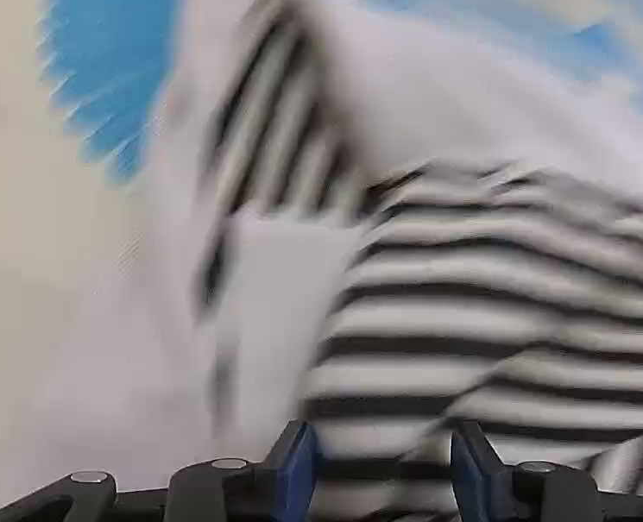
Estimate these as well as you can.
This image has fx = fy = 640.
In this image, the depth of the spot at (15,13) is roughly 24.3 centimetres.
From the camera's viewpoint, the closer of the spot at (598,501) and the spot at (135,279) is the spot at (598,501).
The segment joining the spot at (135,279) and the spot at (598,501) has a length of 16.7 centimetres.
The picture puts the spot at (29,465) at a depth of 18.2 centimetres.
